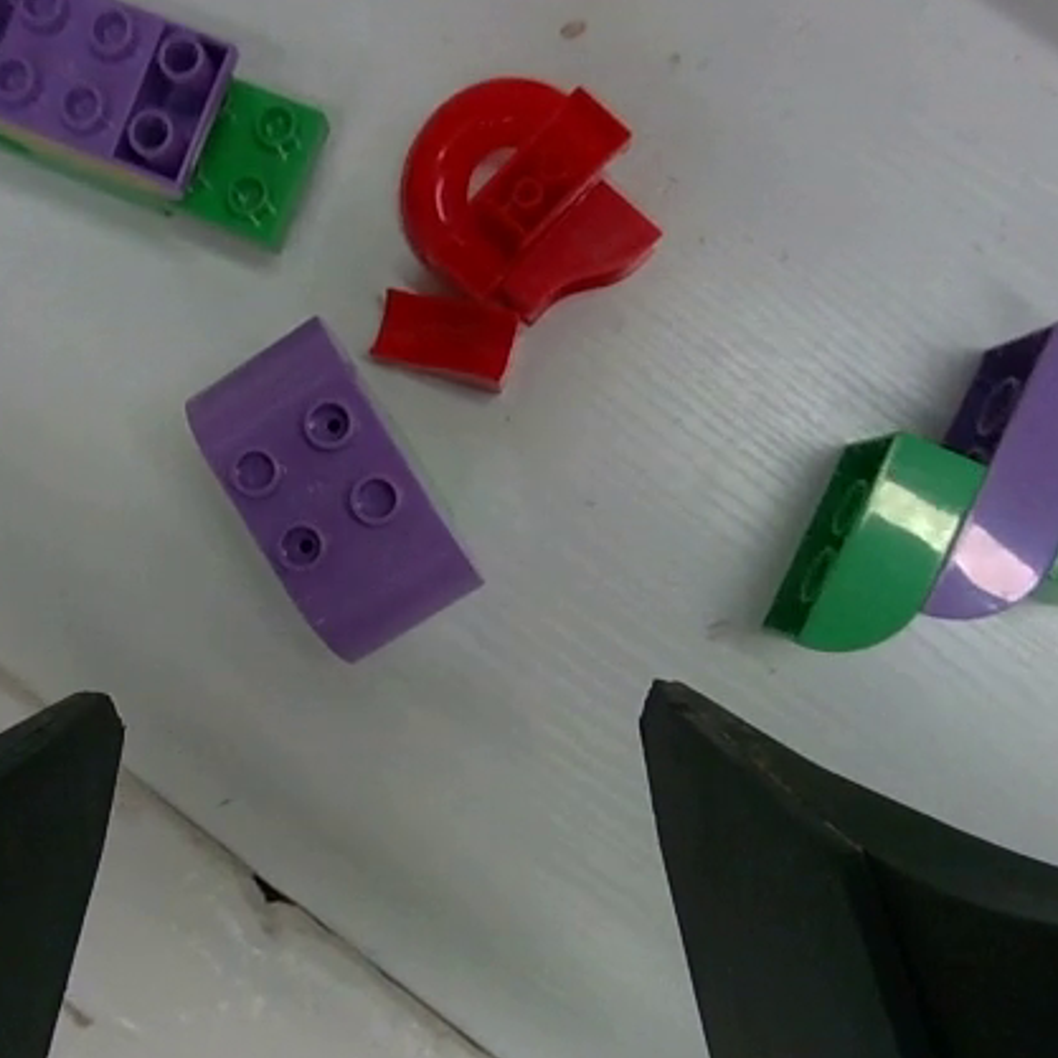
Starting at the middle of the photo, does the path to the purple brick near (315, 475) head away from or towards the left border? towards
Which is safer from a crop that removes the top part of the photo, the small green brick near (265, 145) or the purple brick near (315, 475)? the purple brick
